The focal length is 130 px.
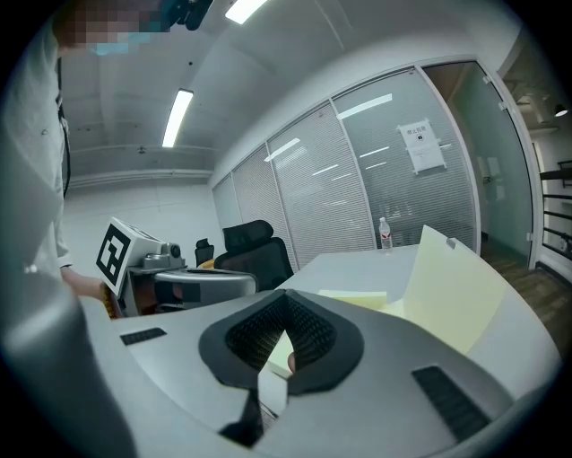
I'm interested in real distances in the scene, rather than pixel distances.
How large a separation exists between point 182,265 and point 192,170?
340.2 centimetres

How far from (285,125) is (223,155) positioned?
69.38 inches

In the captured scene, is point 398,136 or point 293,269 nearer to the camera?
point 398,136

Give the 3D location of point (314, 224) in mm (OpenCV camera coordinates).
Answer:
(346, -60, 1645)

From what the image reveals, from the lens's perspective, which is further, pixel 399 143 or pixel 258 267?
pixel 399 143

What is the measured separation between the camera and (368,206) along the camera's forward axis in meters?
1.203

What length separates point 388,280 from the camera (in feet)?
1.534

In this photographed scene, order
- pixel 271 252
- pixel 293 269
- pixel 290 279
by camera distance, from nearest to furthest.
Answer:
pixel 290 279
pixel 271 252
pixel 293 269

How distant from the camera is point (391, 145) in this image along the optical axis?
949 millimetres

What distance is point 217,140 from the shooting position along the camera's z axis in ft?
8.970

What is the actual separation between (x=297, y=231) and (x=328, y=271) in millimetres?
1105

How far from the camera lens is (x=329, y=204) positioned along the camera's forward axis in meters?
1.473

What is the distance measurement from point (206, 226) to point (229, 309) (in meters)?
3.531

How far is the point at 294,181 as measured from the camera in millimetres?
1706

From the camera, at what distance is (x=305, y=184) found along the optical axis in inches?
63.69

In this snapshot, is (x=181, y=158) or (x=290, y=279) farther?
(x=181, y=158)

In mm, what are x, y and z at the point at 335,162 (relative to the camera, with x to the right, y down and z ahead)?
(535, -720, 1329)

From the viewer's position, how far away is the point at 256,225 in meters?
0.880

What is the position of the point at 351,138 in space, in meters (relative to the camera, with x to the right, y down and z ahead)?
(0.665, -0.925, 1.164)

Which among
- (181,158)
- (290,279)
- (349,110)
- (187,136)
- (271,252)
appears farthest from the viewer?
(181,158)

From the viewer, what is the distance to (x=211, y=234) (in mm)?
3093

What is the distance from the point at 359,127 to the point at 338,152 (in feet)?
1.097

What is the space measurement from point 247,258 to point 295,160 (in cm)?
140.7
